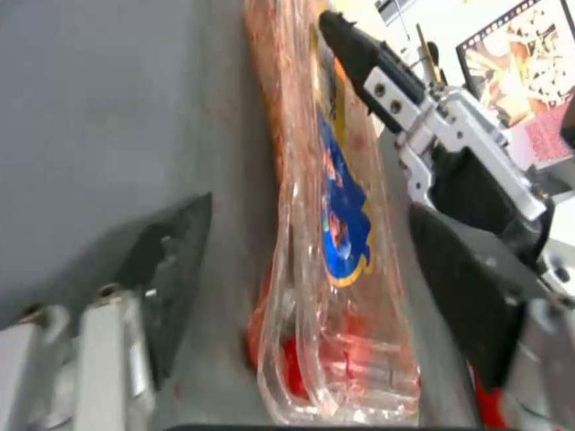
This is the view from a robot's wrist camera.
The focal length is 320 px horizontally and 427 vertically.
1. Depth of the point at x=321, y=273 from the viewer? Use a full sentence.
The camera is separated from the point at x=321, y=273 by 12.4 centimeters.
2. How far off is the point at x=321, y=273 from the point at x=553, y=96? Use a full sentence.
The Euclidean distance from the point at x=553, y=96 to the point at x=321, y=273 measures 152.8 centimeters.
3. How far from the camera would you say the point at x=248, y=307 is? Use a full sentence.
The distance from the camera to the point at x=248, y=307 is 13.0 centimeters.
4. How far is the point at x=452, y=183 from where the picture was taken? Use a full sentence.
The camera sees the point at x=452, y=183 at a depth of 14.9 centimeters.
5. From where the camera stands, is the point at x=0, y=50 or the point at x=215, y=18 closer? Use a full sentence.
Comparing how far the point at x=0, y=50 and the point at x=215, y=18 are from the camera, the nearer is the point at x=0, y=50.
